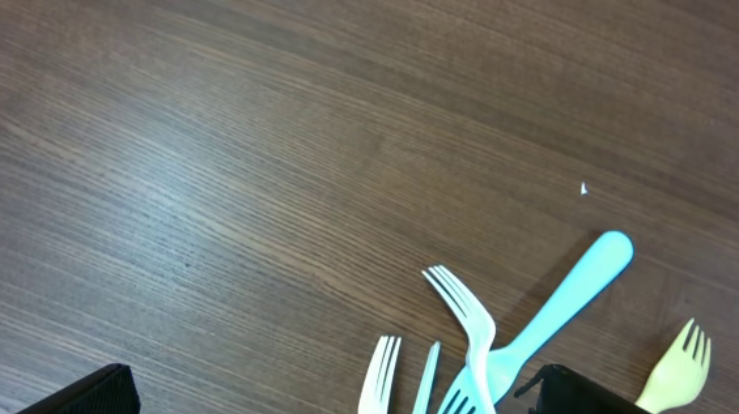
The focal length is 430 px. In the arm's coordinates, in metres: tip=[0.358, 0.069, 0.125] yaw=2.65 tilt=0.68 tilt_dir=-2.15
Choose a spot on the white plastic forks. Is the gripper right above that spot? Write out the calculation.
White plastic forks: at (381, 391)
Where the gripper would land: (319, 353)
Offset right in the image ≈ 0.033 m
Offset up in the image ≈ -0.019 m
Image right, in the arm's axes = (cos(yaw), sin(yaw)) = (cos(2.65), sin(2.65)) = (-0.882, 0.472)
Image up, in the arm's axes = (-sin(yaw), cos(yaw)) = (-0.472, -0.882)
Move = offset right × image right + offset up × image up = 0.033 × (-0.882, 0.472) + (-0.019) × (-0.472, -0.882) = (-0.020, 0.032) m
Target = tip + move = (0.358, 0.069) + (-0.020, 0.032) = (0.338, 0.101) m
Distance to move = √((-0.020)² + 0.032²) = 0.038 m
Lined up (within 0.02 m)? 0.038 ≥ 0.02, so no
